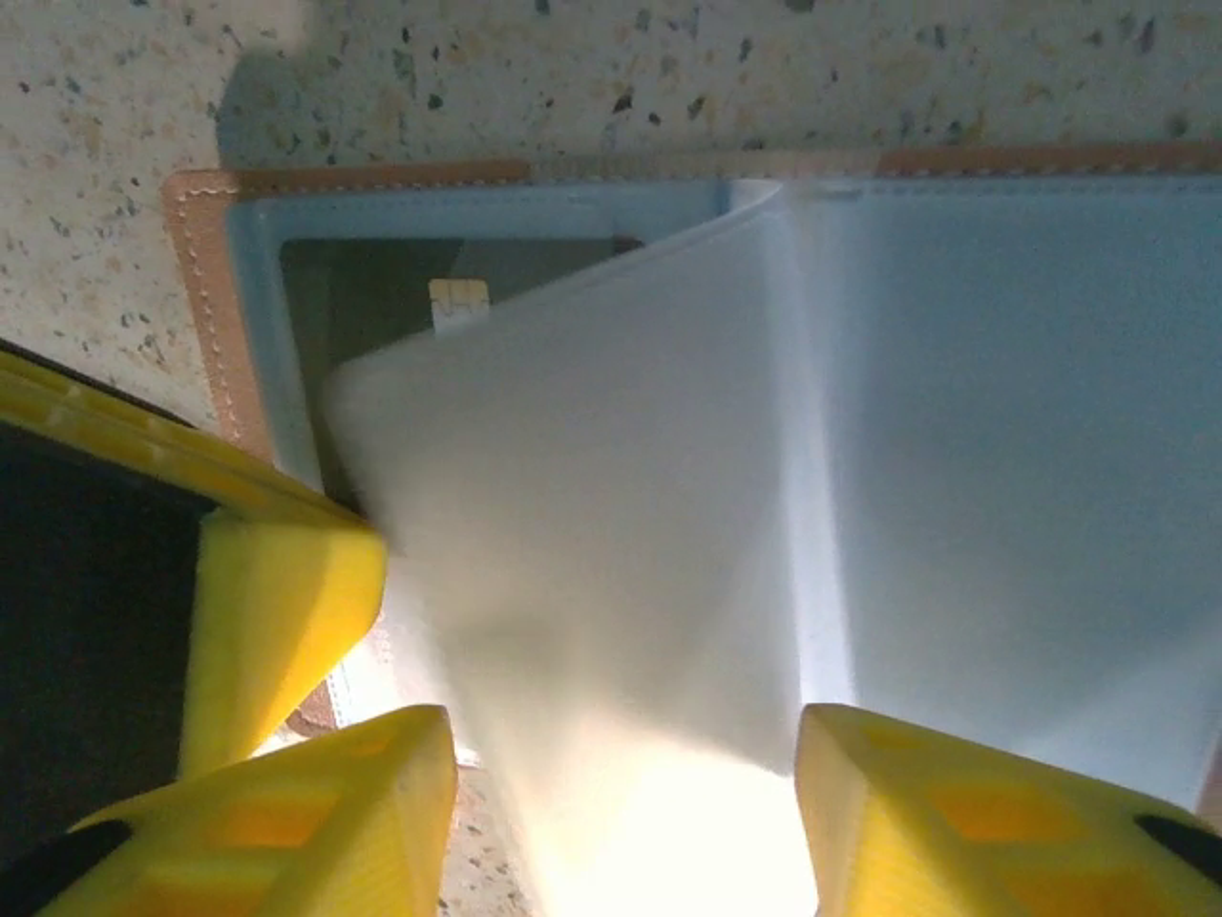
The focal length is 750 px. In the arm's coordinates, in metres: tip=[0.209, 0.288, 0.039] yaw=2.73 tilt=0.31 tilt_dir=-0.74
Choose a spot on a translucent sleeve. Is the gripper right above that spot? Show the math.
Translucent sleeve: at (592, 553)
Where the gripper would land: (671, 634)
Error right in the picture: about -0.012 m
Error up in the picture: about 0.013 m
Picture right, in the arm's axes = (cos(yaw), sin(yaw)) = (cos(2.73), sin(2.73)) = (-0.916, 0.400)
Picture up, in the arm's axes = (-sin(yaw), cos(yaw)) = (-0.400, -0.916)
Move = error right * picture right + error up * picture up = -0.012 * (-0.916, 0.400) + 0.013 * (-0.400, -0.916) = (0.006, -0.017) m
Target = tip + move = (0.209, 0.288) + (0.006, -0.017) = (0.215, 0.271) m
Length of the move = sqrt(0.006^2 + (-0.017)^2) = 0.018 m
Lined up (within 0.02 m)? 0.018 < 0.02, so yes
